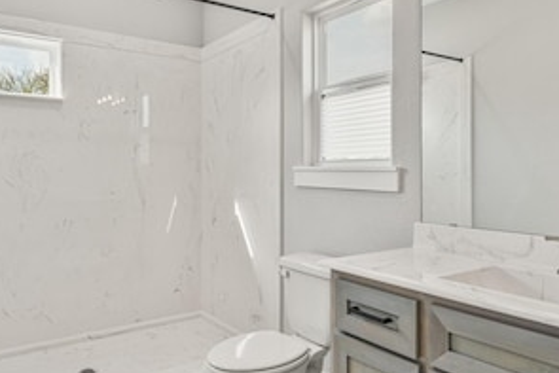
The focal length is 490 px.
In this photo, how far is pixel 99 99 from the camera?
9.93 feet

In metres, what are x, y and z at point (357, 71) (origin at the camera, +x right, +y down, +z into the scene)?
(0.36, -0.56, 2.38)

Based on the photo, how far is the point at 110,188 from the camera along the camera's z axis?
10.2ft

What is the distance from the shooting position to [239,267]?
3086mm

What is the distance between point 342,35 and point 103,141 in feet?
5.38

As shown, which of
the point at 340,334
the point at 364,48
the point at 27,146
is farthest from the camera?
the point at 27,146

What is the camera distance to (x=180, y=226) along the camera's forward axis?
3.41 m

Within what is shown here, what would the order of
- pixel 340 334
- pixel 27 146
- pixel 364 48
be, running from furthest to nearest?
pixel 27 146 → pixel 364 48 → pixel 340 334

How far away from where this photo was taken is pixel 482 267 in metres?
1.62

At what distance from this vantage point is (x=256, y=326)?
9.63ft

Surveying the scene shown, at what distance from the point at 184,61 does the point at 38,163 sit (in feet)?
3.99

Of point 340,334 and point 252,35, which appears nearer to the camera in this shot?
point 340,334

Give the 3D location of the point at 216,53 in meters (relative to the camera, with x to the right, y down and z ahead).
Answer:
(-0.44, -0.91, 3.26)

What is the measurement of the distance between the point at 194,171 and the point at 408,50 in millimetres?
1860

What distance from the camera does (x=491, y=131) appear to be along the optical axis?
1817 mm

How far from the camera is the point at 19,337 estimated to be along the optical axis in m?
2.77

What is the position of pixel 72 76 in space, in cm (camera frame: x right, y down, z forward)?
(-131, -70, 292)

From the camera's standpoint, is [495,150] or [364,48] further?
[364,48]

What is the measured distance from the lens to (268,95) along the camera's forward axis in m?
2.80

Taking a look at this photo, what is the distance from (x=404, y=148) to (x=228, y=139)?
4.57 ft

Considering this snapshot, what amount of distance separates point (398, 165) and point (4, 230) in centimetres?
221

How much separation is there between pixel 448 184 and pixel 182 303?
217 cm

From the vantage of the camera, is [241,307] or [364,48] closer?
[364,48]
